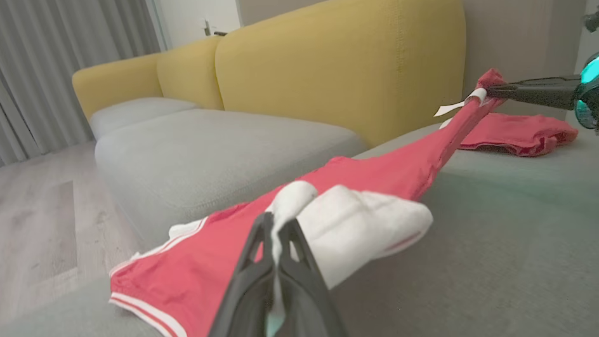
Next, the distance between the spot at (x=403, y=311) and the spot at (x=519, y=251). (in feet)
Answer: 0.4 ft
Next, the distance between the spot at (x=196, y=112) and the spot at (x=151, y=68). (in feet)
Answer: 4.8 ft
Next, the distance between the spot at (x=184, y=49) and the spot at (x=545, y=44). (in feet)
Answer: 6.0 ft
